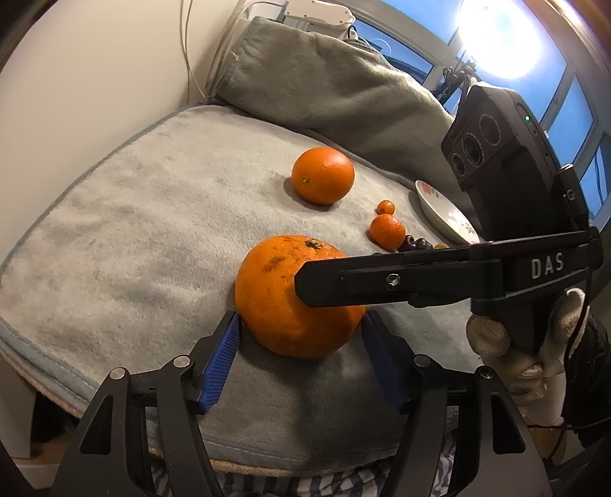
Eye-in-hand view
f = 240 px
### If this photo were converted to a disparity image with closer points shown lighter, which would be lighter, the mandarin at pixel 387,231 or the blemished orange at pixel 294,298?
The blemished orange

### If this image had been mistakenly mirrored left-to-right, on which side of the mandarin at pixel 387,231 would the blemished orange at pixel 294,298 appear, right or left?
Right

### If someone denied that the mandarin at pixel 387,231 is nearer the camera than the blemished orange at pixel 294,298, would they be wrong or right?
Right

